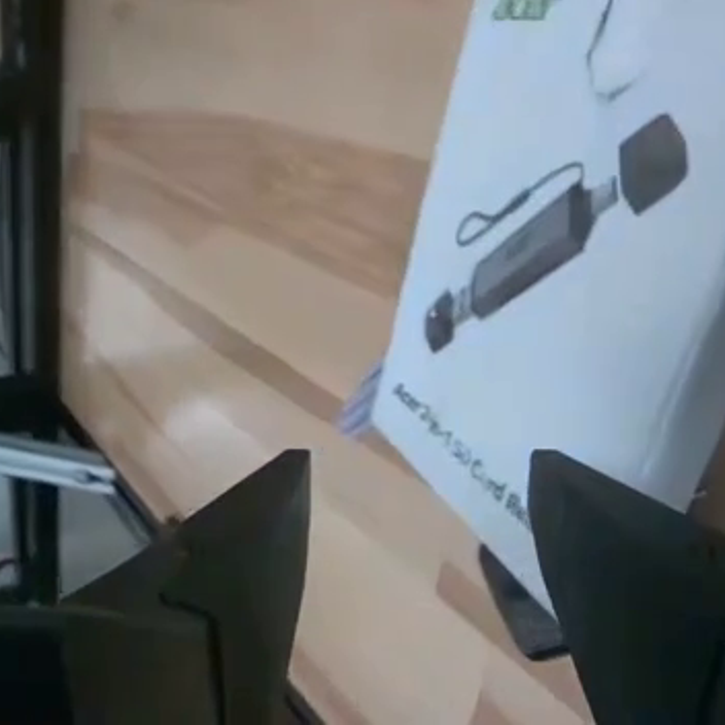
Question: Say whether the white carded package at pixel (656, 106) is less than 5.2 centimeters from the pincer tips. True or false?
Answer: False

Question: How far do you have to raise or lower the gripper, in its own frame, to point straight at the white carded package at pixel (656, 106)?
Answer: Up by 5.6 centimeters

